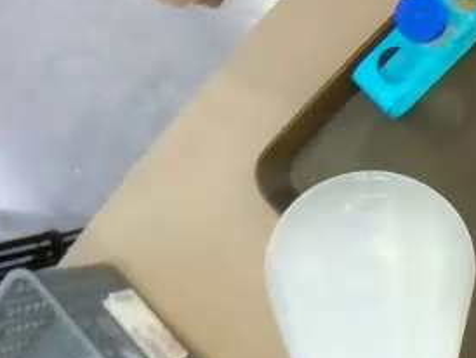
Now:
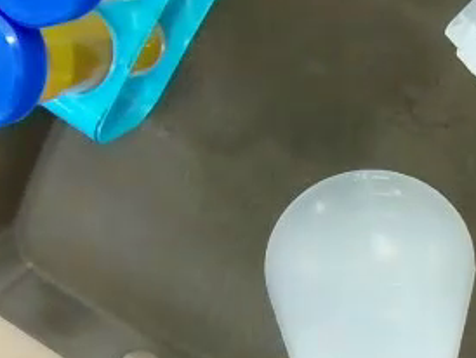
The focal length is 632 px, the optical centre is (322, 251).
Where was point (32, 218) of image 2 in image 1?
[306, 157]
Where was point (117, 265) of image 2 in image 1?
hidden
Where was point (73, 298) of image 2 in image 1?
hidden
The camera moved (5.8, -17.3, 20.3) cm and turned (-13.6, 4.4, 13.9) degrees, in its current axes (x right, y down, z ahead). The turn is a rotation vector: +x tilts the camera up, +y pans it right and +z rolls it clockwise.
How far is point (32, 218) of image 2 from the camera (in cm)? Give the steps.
In image 1: (306, 157)
Lens distortion: too large to triangulate
Depth by eye ≈ 29.0 cm
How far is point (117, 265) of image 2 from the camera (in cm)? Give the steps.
In image 1: hidden, so can't triangulate
Depth by eye ≈ 29.6 cm
